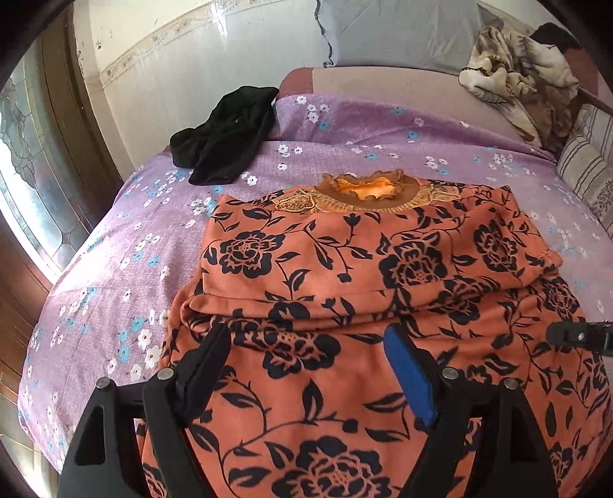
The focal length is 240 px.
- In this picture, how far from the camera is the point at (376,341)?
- 6.4 inches
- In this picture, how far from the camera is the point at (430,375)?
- 2.7 inches
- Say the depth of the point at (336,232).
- 9.5 inches
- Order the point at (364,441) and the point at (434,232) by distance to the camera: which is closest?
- the point at (364,441)
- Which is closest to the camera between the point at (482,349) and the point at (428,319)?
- the point at (482,349)
